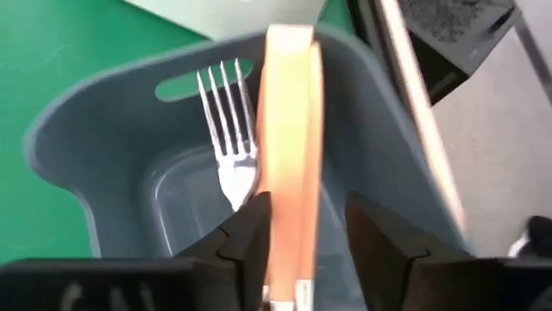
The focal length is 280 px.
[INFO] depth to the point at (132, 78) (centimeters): 12.1
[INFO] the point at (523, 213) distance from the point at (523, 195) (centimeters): 7.4
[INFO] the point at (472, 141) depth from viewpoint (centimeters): 116.1
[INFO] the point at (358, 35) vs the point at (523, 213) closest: point at (358, 35)
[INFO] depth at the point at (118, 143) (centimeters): 13.7
